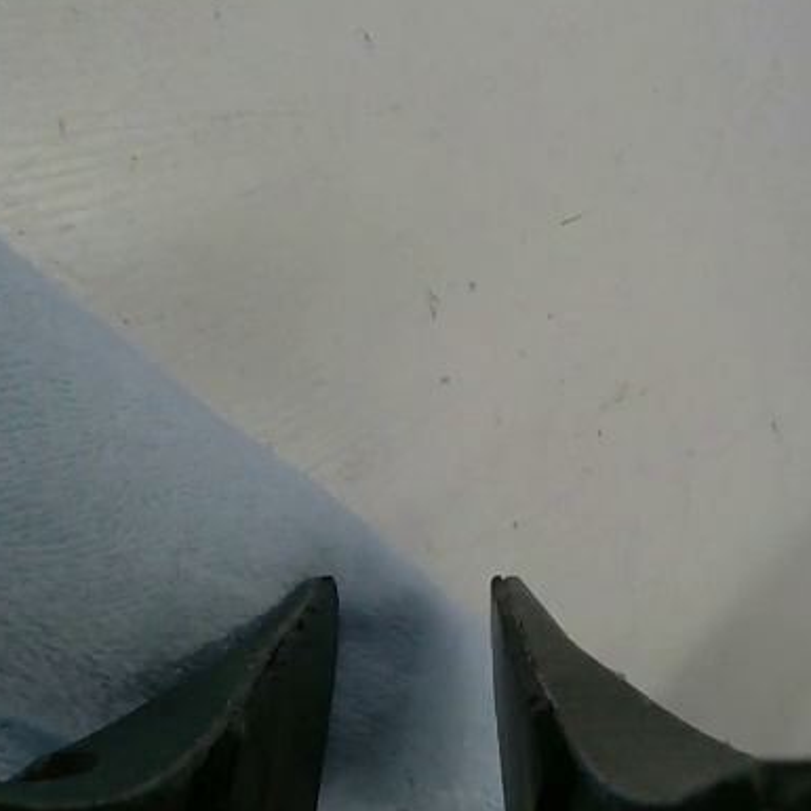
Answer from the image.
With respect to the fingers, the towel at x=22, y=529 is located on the left.
